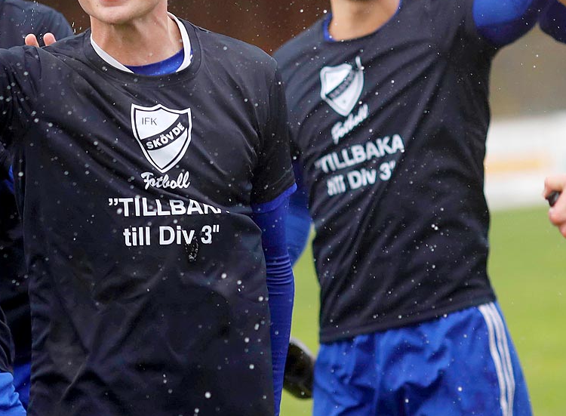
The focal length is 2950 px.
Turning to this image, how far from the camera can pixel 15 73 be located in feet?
24.9

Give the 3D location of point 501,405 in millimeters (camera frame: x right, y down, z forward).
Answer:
(732, 661, 9966)

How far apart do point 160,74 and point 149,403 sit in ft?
3.02

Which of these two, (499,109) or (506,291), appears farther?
(499,109)

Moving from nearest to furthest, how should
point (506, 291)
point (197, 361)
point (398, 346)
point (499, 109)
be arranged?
1. point (197, 361)
2. point (398, 346)
3. point (506, 291)
4. point (499, 109)

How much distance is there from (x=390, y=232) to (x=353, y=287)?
0.84 ft

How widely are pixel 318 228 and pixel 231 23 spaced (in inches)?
505

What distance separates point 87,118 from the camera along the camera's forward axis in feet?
24.9

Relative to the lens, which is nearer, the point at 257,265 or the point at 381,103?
the point at 257,265

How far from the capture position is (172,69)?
776 centimetres

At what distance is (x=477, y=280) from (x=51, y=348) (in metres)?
2.98

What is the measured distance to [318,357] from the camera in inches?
414

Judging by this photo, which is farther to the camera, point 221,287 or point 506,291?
point 506,291

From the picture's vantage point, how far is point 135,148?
7.56 metres

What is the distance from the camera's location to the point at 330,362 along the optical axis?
34.0 ft

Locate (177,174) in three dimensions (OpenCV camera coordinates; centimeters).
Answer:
(-27, -9, 757)

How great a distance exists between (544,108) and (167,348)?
58148 mm

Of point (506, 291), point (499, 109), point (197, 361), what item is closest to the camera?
point (197, 361)

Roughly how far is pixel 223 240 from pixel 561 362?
17762 mm

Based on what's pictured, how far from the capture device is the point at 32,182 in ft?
25.1

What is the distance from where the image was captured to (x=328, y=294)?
10.5 meters

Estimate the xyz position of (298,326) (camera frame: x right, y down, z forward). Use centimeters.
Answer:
(13, 99, 2471)

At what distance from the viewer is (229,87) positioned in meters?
7.85
